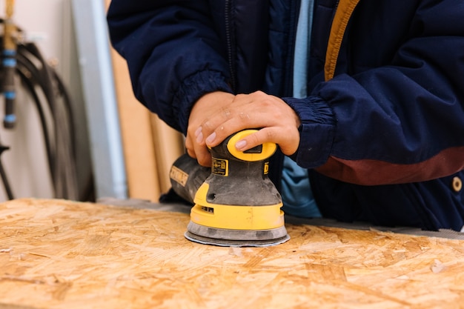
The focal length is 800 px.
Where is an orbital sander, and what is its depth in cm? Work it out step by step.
Location: (231, 196)
Endpoints: (187, 155), (271, 244)
Size in pixels = √((271 − 187)² + (244 − 155)²) = 122 px
True size ≈ 14.7 cm
Depth = focal length × true size ÷ size in pixels = 800 × 14.7 ÷ 122 = 96.4 cm
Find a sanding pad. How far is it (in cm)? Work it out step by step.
Location: (236, 236)
Endpoints: (184, 234), (289, 238)
Size in pixels = √((289 − 184)² + (238 − 234)²) = 105 px
True size ≈ 12.5 cm
Depth = focal length × true size ÷ size in pixels = 800 × 12.5 ÷ 105 = 95.2 cm
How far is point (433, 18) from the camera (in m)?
0.995
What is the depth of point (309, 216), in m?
1.173
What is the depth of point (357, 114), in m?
0.953
